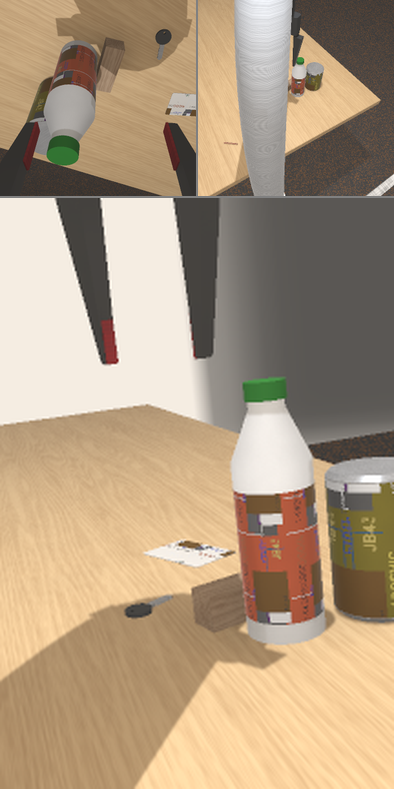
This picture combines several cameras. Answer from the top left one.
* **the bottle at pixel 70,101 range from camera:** 0.23 m.
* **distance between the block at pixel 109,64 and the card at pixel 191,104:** 0.19 m.
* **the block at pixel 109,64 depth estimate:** 0.32 m.
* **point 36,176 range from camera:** 1.96 m.
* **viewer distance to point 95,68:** 0.31 m.
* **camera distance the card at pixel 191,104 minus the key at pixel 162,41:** 0.08 m.
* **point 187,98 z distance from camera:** 0.40 m.
